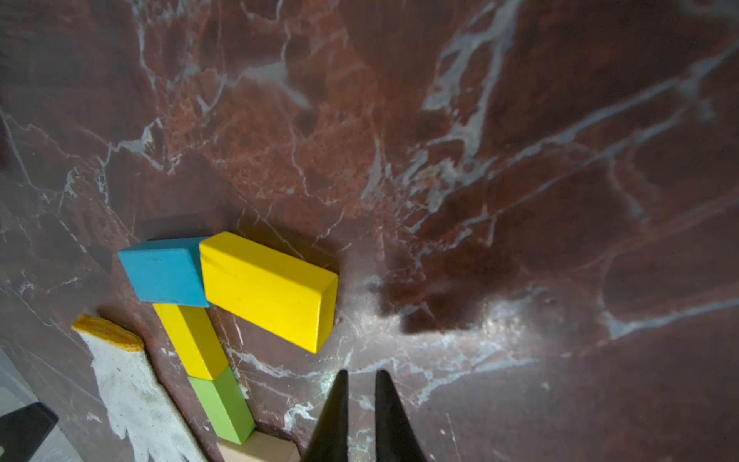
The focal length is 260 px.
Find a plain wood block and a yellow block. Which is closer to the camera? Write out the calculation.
Plain wood block: at (263, 448), depth ~ 16.6 cm
Yellow block: at (273, 289), depth ~ 10.3 cm
Compare the depths: 10.3 < 16.6
Closer to the camera: yellow block
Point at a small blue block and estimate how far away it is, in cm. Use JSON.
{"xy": [160, 263], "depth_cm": 12.7}
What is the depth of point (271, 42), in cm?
8.6
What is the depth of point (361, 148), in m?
0.086
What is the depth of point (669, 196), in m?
0.062
